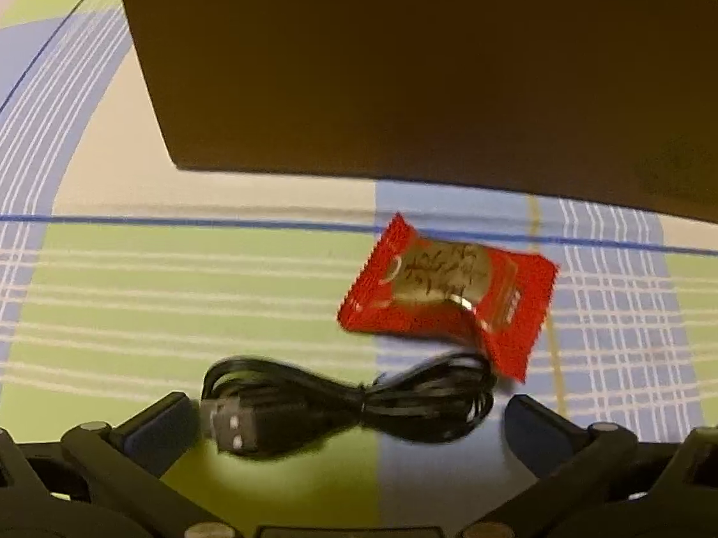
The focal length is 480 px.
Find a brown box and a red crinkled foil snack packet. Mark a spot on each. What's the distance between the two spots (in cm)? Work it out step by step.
Brown box: pixel (307, 31), depth ~ 13.3 cm
Red crinkled foil snack packet: pixel (485, 296), depth ~ 15.0 cm
Difference across the image ~ 10.0 cm
Depth difference = 15.0 - 13.3 = 1.7 cm
Straight-line distance = sqrt(difference across the image**2 + depth difference**2) = sqrt(10.0**2 + 1.7**2) = 10.1 cm
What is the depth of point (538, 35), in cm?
12.7
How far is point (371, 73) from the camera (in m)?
0.15
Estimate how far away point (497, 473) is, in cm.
15.1
